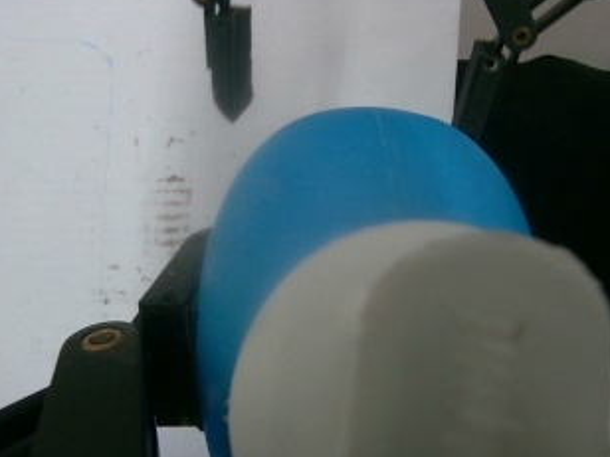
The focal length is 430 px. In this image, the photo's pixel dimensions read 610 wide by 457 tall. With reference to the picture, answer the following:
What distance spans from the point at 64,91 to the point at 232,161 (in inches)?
6.45

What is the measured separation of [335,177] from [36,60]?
0.41 m

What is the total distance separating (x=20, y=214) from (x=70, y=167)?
62 mm

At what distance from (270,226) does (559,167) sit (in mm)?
473

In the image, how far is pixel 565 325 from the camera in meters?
0.06

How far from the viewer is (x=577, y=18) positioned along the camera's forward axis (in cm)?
98.6

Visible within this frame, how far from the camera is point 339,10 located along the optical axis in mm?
373

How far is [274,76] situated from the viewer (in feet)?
1.23

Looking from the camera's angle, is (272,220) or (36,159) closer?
(272,220)

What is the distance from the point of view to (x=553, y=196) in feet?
1.52

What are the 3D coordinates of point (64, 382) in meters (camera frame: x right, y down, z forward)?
(-0.039, 0.025, 0.069)

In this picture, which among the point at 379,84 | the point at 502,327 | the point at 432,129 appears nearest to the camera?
the point at 502,327

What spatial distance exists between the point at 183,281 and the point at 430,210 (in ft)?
0.17

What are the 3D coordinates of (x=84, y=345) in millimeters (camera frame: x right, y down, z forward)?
(-41, 21, 79)

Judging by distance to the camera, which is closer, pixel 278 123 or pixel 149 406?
pixel 149 406

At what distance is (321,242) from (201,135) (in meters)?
0.33

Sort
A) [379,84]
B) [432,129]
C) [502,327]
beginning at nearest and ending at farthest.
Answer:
1. [502,327]
2. [432,129]
3. [379,84]

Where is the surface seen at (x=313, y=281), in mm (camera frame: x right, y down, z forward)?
(1, 8, 67)

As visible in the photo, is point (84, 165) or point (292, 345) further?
point (84, 165)

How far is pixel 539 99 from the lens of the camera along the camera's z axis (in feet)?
1.51

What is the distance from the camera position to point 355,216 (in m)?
0.07

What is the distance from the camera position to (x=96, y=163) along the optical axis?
0.38m

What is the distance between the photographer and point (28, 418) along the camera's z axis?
0.08 meters
